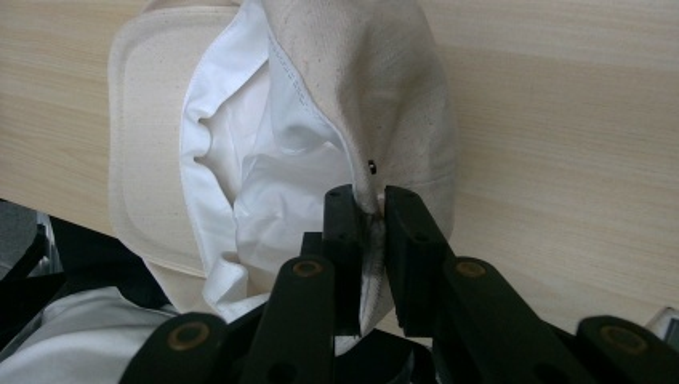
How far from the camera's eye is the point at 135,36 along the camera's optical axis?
263 mm

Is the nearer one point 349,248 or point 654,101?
point 349,248

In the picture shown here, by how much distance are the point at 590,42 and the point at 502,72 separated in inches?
1.66

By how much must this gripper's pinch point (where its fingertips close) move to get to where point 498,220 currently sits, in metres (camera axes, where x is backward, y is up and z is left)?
(-0.094, -0.010, -0.086)

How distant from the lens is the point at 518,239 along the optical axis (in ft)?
0.672

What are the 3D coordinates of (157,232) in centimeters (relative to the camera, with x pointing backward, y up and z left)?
(-27.6, -3.3, 14.4)

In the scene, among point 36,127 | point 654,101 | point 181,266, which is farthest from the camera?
point 36,127

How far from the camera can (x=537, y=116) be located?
0.189 meters

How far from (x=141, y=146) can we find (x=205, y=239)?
0.325ft

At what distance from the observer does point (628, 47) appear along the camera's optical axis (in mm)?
171

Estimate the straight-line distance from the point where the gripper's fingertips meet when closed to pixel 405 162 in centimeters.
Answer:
3.4

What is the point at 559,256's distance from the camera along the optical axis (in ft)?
0.654

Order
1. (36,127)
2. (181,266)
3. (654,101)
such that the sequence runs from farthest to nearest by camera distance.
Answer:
(36,127)
(181,266)
(654,101)

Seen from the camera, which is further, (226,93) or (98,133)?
(98,133)

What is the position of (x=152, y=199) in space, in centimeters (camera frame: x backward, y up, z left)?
(-27.4, -0.6, 14.7)

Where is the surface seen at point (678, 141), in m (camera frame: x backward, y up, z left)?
(-0.172, 0.025, -0.169)

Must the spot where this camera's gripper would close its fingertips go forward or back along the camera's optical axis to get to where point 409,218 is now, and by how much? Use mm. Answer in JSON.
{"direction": "back", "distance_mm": 27}

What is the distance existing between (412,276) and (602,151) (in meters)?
0.168

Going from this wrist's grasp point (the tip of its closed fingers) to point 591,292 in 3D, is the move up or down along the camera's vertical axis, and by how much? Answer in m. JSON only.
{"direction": "down", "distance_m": 0.051}

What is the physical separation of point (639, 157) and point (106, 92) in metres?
0.366

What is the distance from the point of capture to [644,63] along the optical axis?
17.1 cm

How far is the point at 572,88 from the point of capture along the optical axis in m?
0.182

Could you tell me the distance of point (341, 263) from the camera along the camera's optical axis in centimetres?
7.8

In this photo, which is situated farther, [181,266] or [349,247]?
[181,266]

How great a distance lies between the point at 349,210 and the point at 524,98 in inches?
5.94

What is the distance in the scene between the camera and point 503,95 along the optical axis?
0.632 ft

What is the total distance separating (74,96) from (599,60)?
37.9cm
